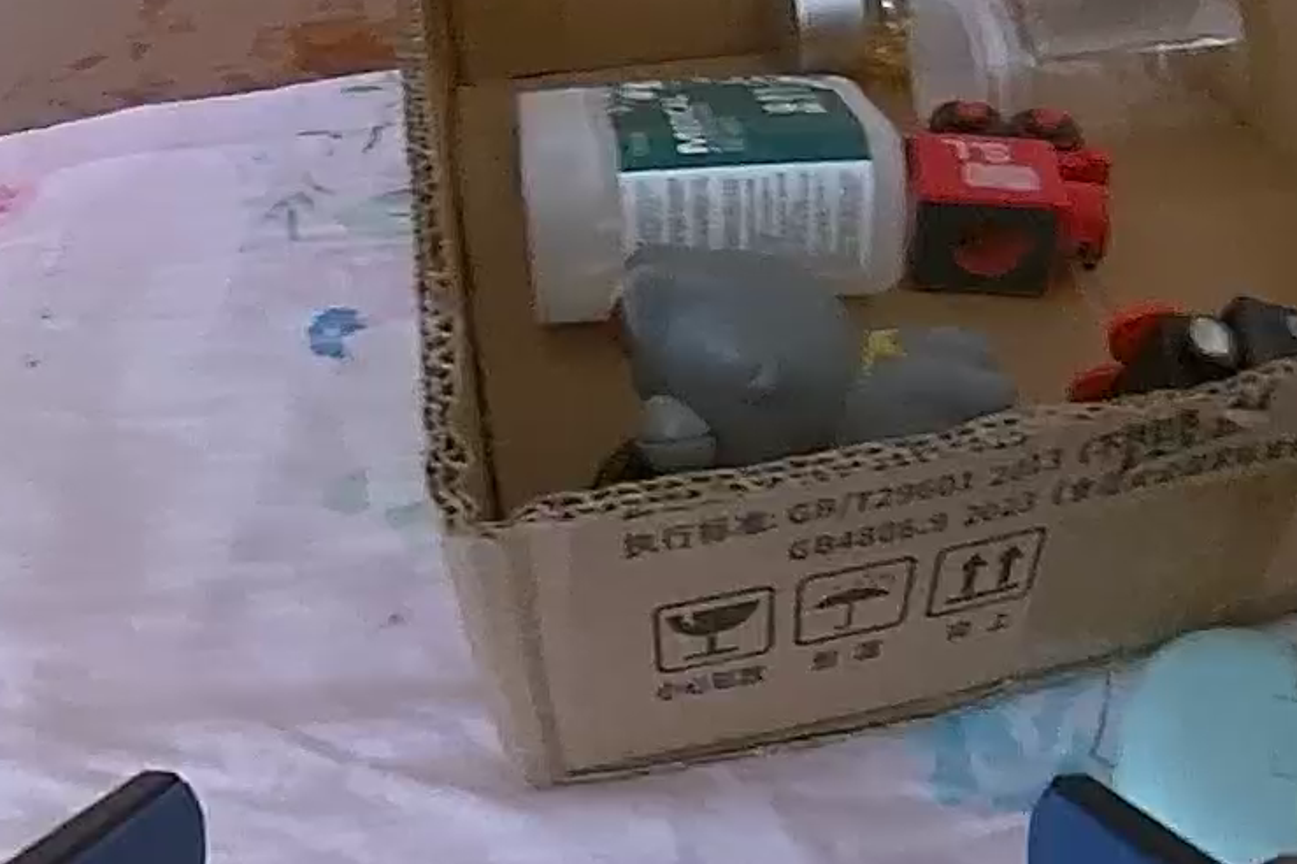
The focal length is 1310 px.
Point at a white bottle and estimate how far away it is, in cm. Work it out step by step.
Position in the image: (718, 187)
Endpoints: (521, 208), (904, 174)
Size in the image = √((904 - 521)² + (208 - 174)²) = 385 px
True size ≈ 8.2 cm
Depth = focal length · true size / size in the image = 1310 · 8.2 / 385 = 27.9 cm
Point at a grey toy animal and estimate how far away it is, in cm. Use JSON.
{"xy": [771, 362], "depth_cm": 21.6}
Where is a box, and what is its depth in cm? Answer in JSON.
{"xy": [981, 564], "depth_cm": 21.4}
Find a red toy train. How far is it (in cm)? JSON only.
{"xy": [1008, 204], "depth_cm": 28.6}
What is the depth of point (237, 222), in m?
0.366
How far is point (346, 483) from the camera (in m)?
0.296
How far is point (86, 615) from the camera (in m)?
0.269
